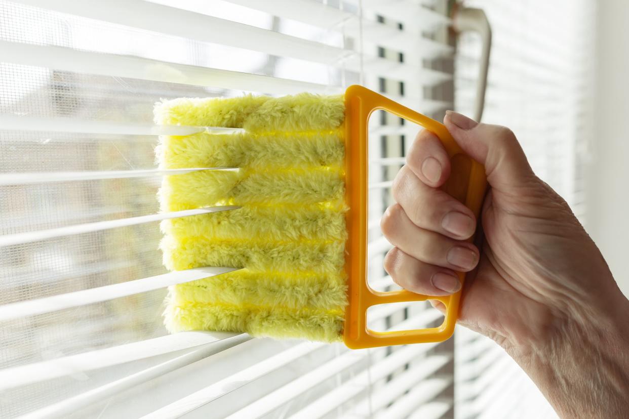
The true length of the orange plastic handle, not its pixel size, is 5.8 in.
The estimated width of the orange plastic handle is 3.1 in.
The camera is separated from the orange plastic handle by 16.5 in.
